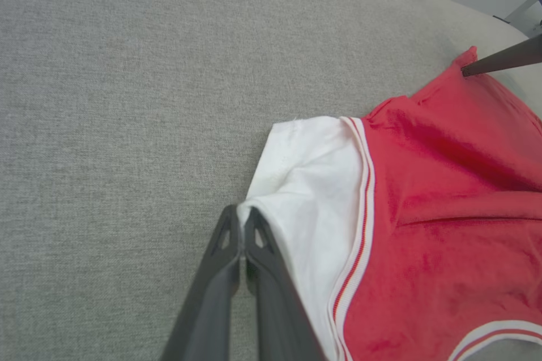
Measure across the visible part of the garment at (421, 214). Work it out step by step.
True size ~ 19.2 cm
Endpoints: (377, 106), (476, 350)
Size in pixels = sqrt((476 - 377)**2 + (350 - 106)**2) = 263 px
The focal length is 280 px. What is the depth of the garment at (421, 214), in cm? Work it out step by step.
Depth = focal length * true size / size in pixels = 280 * 19.2 / 263 = 20.4 cm
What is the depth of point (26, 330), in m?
0.121
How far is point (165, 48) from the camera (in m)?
0.185
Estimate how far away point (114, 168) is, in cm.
15.0
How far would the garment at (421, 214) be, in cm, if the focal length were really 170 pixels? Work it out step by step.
Depth = focal length * true size / size in pixels = 170 * 19.2 / 263 = 12.4 cm
